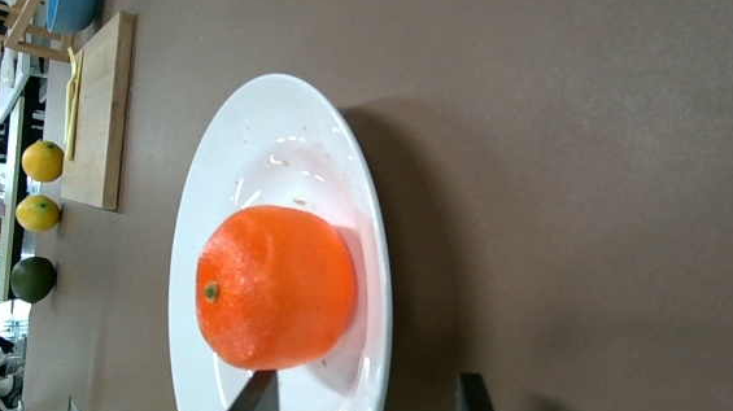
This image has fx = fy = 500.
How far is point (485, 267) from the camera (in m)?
0.185
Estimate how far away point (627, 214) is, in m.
0.148
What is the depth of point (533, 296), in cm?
16.9
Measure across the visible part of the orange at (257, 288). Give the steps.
Actual size ≈ 6.9 cm
Edge pixels: (196, 288), (354, 288)
Apparent size = 354 − 196 = 158 px
